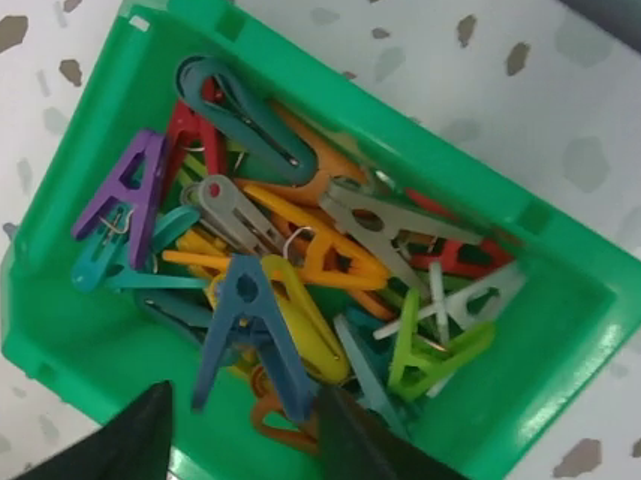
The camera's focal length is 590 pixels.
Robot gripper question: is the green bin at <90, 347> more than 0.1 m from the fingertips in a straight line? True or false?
False.
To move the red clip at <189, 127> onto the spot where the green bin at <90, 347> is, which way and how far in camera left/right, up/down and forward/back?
Left 0.031 m, then down 0.077 m, then back 0.013 m.
